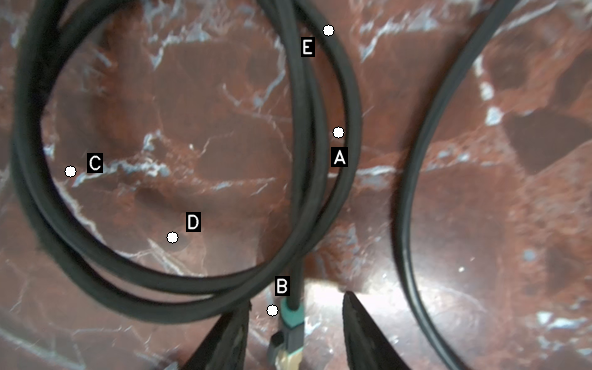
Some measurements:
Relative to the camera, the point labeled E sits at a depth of 3.1 inches.
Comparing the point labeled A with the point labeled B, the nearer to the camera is the point labeled A.
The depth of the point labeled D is 4.3 inches.
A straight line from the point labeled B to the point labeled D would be 2.5 inches long.
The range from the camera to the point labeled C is 4.2 inches.
